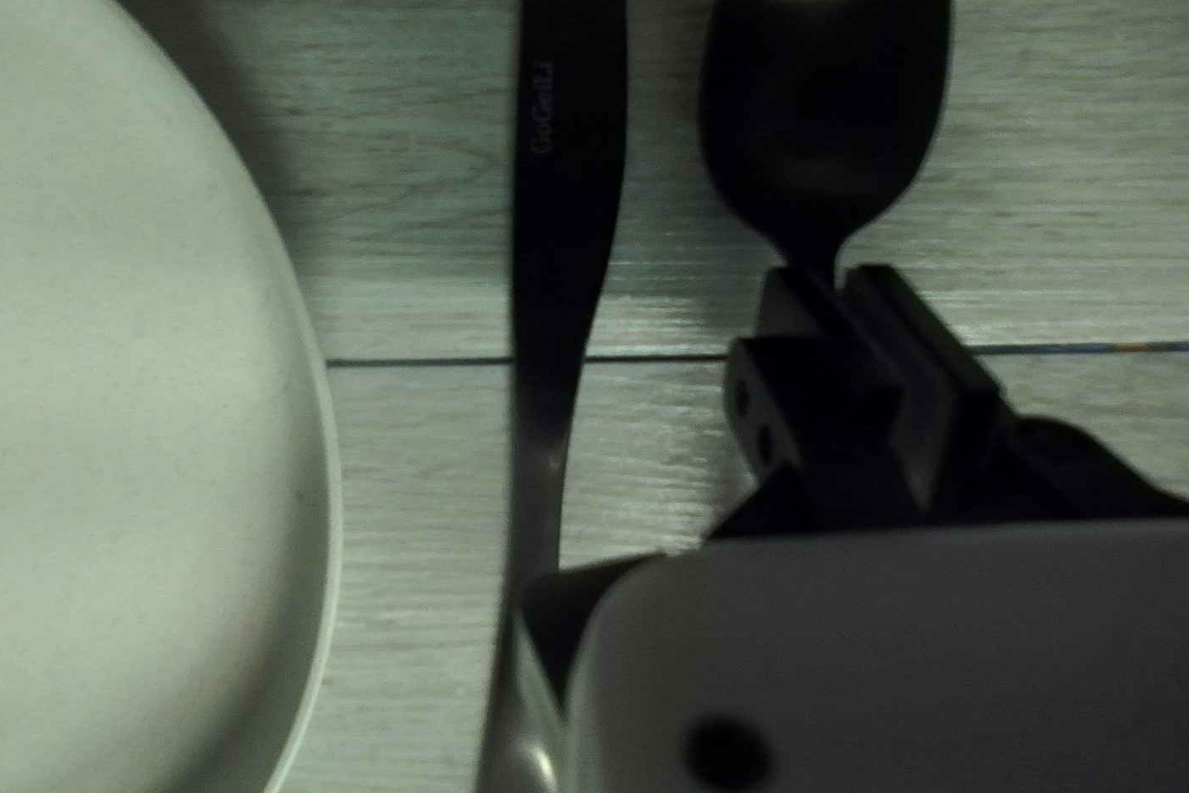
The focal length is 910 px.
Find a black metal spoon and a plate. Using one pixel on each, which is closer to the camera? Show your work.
Black metal spoon: pixel (830, 23), depth ≈ 14.6 cm
Plate: pixel (6, 485), depth ≈ 19.7 cm
Comparison: 14.6 < 19.7
Closer to the camera: black metal spoon
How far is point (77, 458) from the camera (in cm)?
19.5
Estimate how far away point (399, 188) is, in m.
0.184
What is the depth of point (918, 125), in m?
0.150
